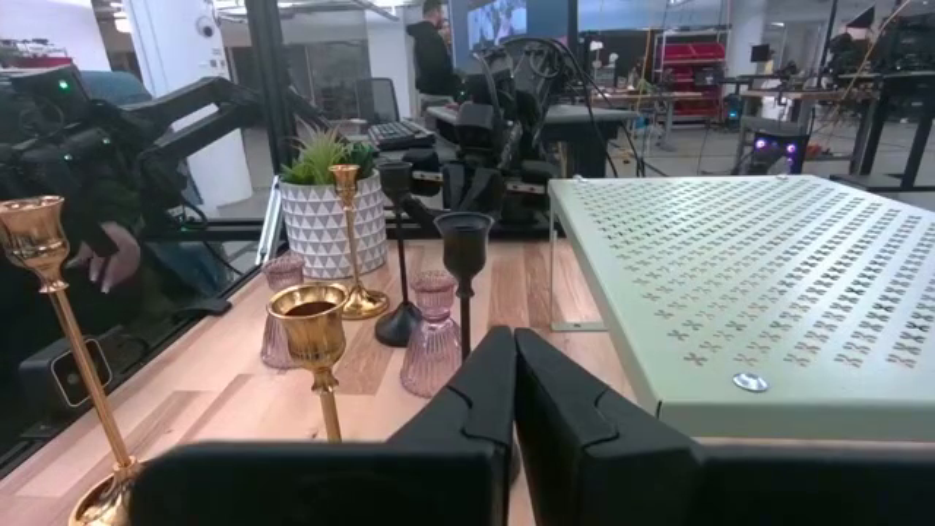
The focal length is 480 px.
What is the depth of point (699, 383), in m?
0.14
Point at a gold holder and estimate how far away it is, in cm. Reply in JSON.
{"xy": [34, 240], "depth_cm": 22.1}
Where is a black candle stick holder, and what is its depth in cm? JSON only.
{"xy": [398, 323], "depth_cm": 47.3}
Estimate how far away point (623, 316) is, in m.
0.18
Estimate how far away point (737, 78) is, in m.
3.60
